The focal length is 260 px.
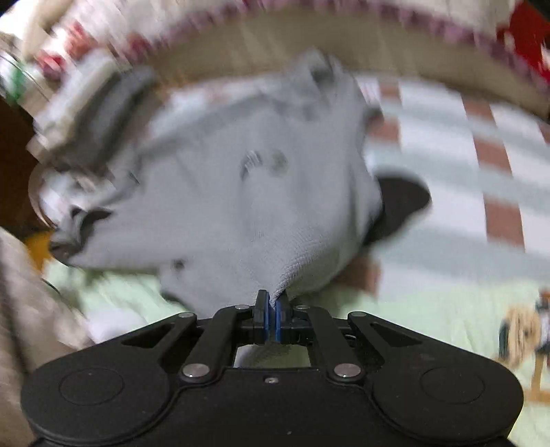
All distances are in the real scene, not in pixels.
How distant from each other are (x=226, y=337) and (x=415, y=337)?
6.2 centimetres

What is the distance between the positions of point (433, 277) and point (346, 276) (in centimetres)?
10.4

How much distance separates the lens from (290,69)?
54.1 cm

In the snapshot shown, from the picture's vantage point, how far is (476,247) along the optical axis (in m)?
0.241

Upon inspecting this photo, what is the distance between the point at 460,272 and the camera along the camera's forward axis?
0.236 meters

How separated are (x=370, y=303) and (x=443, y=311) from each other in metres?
0.087

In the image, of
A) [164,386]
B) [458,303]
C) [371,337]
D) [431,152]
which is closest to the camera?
[164,386]

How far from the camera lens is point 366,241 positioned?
0.291 metres

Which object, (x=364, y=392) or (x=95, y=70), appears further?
(x=95, y=70)

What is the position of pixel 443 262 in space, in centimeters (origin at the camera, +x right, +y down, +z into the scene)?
(20.0, 3.0, 25.0)

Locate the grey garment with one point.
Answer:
(240,192)

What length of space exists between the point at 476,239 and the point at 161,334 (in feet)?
1.119

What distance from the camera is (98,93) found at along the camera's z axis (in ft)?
1.480

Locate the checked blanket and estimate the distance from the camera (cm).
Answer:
(447,165), 30.7 cm

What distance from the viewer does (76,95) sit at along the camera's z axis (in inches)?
15.85

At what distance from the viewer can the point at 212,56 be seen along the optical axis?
1.887 ft

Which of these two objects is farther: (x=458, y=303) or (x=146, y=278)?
(x=146, y=278)

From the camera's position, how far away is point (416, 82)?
1.381 feet

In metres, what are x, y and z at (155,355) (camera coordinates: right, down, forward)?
(-0.033, 0.033, 0.060)
